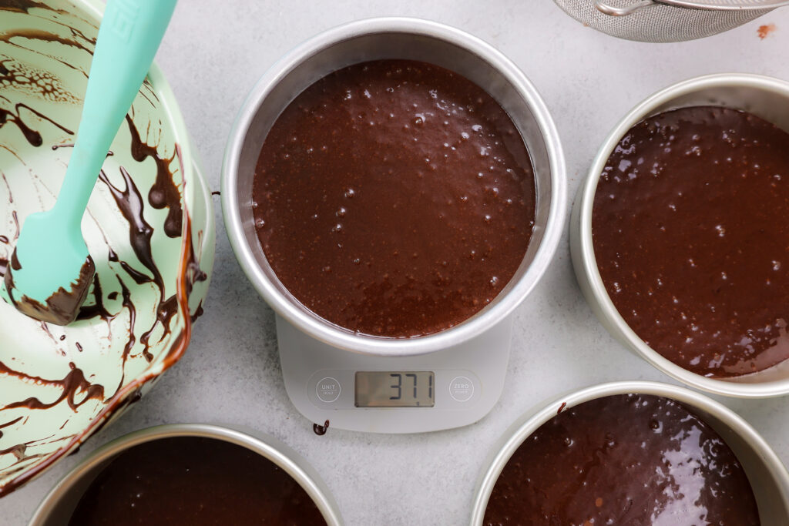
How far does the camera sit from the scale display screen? 0.568 meters
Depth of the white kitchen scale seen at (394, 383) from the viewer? 0.567 meters
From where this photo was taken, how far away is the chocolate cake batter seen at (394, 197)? 0.515 meters
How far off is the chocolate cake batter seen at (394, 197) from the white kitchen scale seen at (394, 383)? 0.135 meters
